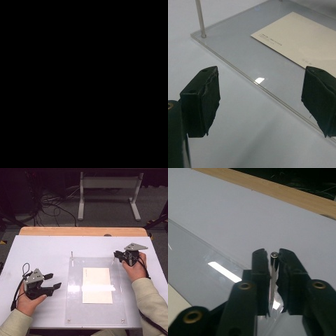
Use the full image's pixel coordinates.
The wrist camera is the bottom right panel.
the spot at x=335, y=210 observed depth: 29.6 cm
camera-to-spot at x=284, y=224 distance: 23.7 cm
true distance the spot at x=170, y=318 to the spot at x=300, y=273: 13.2 cm
the spot at x=179, y=187 or the spot at x=170, y=318 farther away: The spot at x=179, y=187
foreground pick, the spot at x=277, y=222 vs the spot at x=300, y=273: The spot at x=300, y=273
viewer distance to the spot at x=297, y=299: 7.6 cm
3D distance between the spot at x=284, y=224 and the spot at x=179, y=187: 24.0 cm
